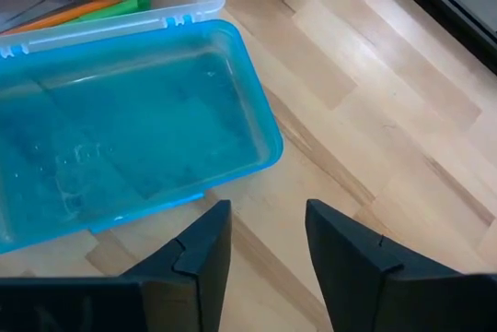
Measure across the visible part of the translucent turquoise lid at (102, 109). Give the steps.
Real size ≈ 14.0 cm
Opposite edges: (88, 43), (128, 220)
Size in the image = √((128 - 88)² + (220 - 43)²) = 181 px
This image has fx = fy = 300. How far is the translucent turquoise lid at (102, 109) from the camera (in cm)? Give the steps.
Depth = focal length × real size / size in the image = 300 × 14.0 / 181 = 23.2 cm
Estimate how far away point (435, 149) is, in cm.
29.3
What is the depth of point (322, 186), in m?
0.263
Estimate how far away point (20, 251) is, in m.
0.212
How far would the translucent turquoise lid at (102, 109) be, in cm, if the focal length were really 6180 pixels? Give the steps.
Depth = focal length × real size / size in the image = 6180 × 14.0 / 181 = 478.0 cm
